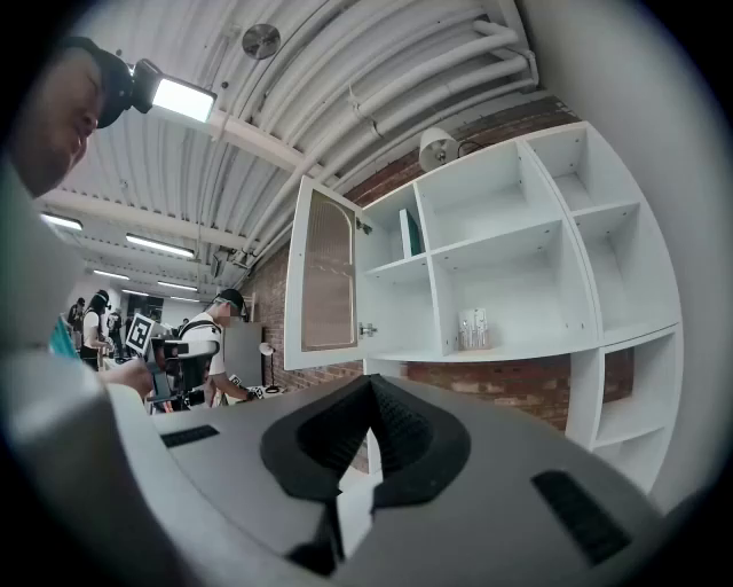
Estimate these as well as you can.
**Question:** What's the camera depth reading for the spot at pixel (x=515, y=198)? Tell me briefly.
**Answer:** Roughly 52.3 cm from the viewpoint.

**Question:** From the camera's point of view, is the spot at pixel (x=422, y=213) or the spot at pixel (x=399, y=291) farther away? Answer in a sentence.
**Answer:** The spot at pixel (x=399, y=291) is farther.

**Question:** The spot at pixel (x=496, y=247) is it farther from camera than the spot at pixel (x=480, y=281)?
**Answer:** no

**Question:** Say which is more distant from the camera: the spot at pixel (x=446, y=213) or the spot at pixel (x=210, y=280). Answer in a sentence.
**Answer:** I think the spot at pixel (x=210, y=280).

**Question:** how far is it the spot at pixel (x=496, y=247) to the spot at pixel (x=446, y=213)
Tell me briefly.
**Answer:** Roughly 35.4 cm.

